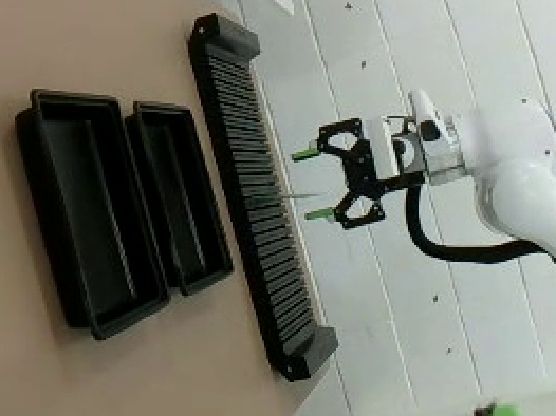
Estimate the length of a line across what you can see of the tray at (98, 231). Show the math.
Physical size ≈ 19.1 cm
Opposite edges: (60, 93), (122, 330)
Size in the image = √((122 - 60)² + (330 - 93)²) = 245 px
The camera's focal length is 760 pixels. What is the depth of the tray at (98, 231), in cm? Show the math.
Distance from the camera = focal length × physical size / size in the image = 760 × 19.1 / 245 = 59.2 cm
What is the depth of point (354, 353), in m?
2.147
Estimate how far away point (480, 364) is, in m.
2.051
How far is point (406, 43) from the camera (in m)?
2.125
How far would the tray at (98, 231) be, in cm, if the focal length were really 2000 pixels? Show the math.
Distance from the camera = focal length × physical size / size in the image = 2000 × 19.1 / 245 = 155.9 cm
